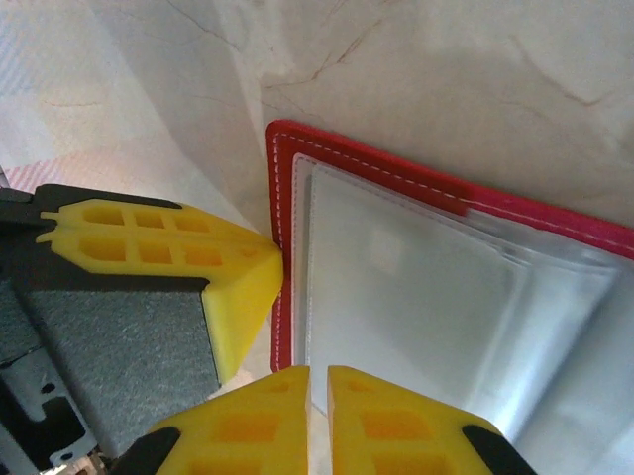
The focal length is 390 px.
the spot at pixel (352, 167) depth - 91 mm
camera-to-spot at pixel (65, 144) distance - 241 mm
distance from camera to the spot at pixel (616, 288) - 62 mm
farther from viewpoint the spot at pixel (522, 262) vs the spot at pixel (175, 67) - the spot at pixel (175, 67)
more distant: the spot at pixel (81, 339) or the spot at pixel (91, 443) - the spot at pixel (91, 443)
